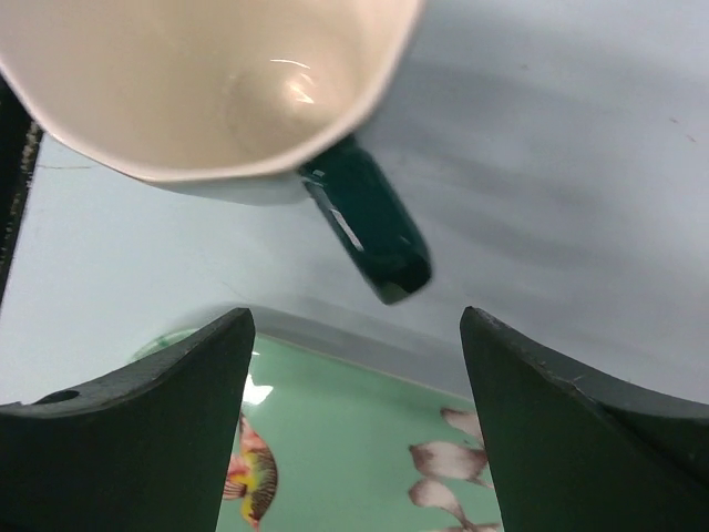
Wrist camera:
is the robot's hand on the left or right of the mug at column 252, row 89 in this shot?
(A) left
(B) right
B
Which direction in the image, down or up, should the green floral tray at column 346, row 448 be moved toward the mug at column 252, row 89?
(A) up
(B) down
A
